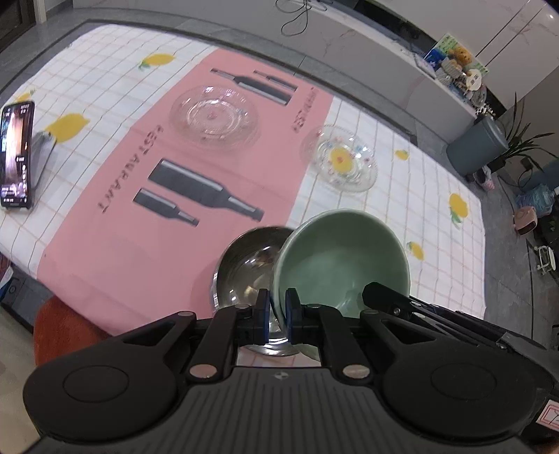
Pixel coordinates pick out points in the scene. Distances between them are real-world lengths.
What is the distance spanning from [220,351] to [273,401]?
0.084 feet

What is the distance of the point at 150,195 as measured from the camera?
1.064ft

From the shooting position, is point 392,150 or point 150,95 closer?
point 150,95

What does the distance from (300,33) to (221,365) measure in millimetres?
1564

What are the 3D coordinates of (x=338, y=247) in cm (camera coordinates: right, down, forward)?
(4.6, 1.1, 19.8)

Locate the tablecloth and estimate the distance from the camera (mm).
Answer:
(105, 105), 345 mm

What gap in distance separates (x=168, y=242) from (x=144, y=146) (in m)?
0.161

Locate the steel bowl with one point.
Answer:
(245, 269)

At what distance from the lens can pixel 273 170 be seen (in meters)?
0.399

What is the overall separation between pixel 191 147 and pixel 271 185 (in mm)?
137

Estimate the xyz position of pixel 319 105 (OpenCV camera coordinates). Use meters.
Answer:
(0.084, -0.267, 0.492)

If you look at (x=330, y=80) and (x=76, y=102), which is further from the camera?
(x=330, y=80)

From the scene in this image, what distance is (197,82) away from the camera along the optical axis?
1.373ft

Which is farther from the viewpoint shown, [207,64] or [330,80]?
[330,80]

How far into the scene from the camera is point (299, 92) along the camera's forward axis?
0.488 meters

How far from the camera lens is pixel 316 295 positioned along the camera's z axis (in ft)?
0.635

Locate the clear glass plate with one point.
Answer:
(213, 117)

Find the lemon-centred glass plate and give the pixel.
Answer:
(341,159)

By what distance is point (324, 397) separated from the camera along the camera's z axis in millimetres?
50

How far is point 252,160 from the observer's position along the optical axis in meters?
0.393

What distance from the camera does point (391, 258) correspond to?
18.9cm
